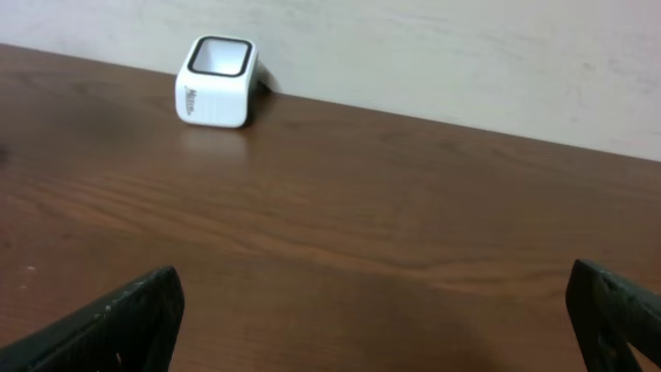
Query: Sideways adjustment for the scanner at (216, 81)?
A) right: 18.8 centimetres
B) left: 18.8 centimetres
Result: B) left: 18.8 centimetres
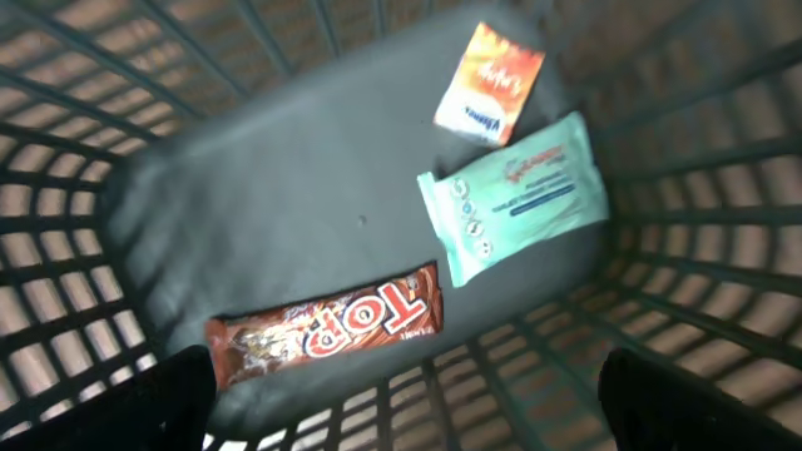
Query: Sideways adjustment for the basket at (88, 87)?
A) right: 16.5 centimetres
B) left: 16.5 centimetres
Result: B) left: 16.5 centimetres
